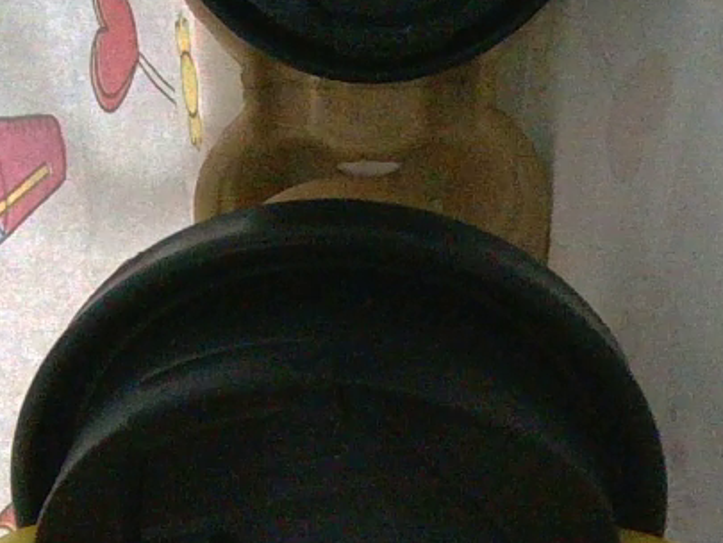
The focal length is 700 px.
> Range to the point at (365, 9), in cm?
12.9 cm
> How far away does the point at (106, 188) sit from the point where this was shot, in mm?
155 mm
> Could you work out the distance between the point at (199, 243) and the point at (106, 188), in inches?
3.4 in
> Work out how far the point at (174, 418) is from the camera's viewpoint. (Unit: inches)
2.6 in
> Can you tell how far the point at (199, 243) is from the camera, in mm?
79 mm
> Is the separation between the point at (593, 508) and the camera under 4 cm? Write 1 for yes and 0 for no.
0
